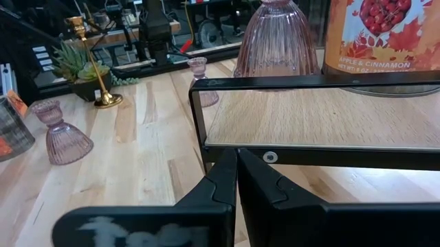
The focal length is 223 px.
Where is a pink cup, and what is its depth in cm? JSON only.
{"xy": [62, 133], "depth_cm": 35.6}
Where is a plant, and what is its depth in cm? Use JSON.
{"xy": [79, 65], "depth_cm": 54.9}
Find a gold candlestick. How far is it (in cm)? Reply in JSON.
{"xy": [97, 69], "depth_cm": 53.6}
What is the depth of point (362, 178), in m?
0.264
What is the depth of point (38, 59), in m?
0.602
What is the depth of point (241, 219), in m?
0.239
